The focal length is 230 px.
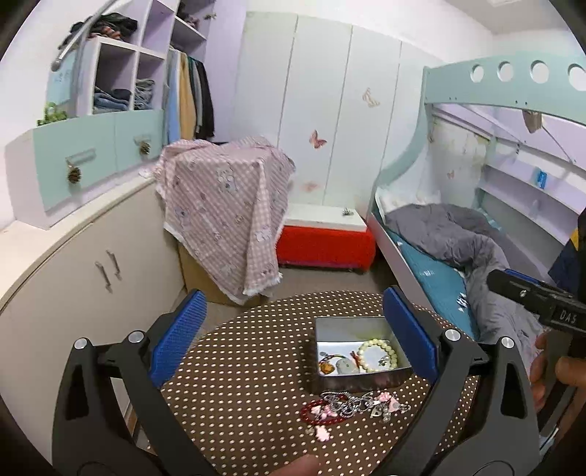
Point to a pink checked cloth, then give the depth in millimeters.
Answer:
[223, 204], 934 millimeters

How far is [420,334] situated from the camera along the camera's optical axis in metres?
0.069

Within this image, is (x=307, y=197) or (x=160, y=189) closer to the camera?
(x=160, y=189)

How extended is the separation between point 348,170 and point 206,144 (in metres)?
1.023

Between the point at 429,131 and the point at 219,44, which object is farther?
the point at 429,131

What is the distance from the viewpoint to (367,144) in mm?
1528

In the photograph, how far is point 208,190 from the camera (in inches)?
35.99

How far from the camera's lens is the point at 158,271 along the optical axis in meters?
0.898

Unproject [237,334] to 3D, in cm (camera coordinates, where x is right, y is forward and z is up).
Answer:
(-9.0, 31.9, -16.9)

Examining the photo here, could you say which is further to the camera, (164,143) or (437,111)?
(437,111)

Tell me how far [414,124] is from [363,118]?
16.85 inches

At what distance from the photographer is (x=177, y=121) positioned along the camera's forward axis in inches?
36.73

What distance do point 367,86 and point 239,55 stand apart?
92.7 cm

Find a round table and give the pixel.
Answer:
(238,384)

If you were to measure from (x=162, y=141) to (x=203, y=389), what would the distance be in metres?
1.088

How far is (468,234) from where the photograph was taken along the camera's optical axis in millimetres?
975

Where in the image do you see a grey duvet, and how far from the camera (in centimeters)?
[457, 230], 112.0 centimeters

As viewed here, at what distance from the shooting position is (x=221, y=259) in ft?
3.360

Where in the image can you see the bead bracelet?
[377,357]

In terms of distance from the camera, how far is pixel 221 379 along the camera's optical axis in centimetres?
24.4

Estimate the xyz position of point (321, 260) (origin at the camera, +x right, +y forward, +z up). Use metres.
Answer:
(0.183, 1.538, -0.230)

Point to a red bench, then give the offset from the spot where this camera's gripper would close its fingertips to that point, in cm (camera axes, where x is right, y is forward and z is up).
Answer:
[325, 245], offset (20.8, 135.2, -9.0)
